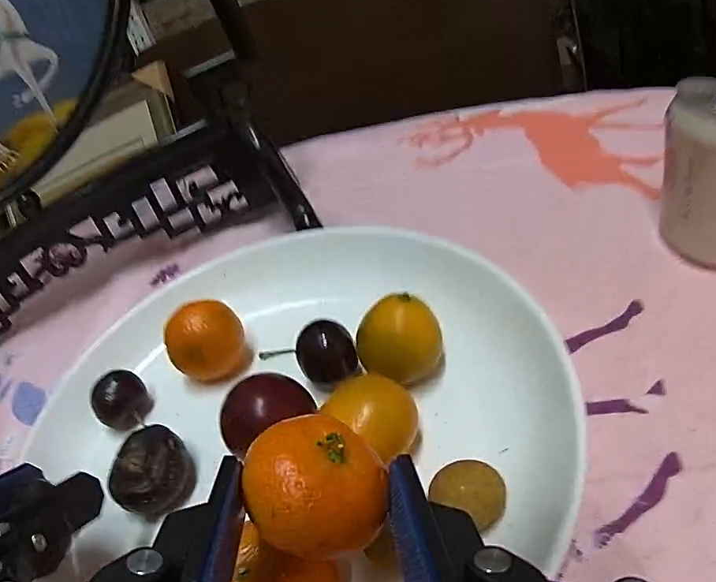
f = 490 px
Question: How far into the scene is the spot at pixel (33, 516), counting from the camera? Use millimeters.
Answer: 112 millimeters, roughly.

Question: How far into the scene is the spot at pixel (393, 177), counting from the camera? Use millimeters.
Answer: 369 millimeters, roughly.

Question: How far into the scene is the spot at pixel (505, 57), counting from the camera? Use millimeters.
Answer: 865 millimeters, roughly.

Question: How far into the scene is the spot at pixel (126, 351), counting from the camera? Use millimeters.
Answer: 254 millimeters, roughly.

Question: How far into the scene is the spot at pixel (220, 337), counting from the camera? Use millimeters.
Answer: 224 millimeters, roughly.

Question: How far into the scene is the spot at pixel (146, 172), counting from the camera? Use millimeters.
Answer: 327 millimeters, roughly.

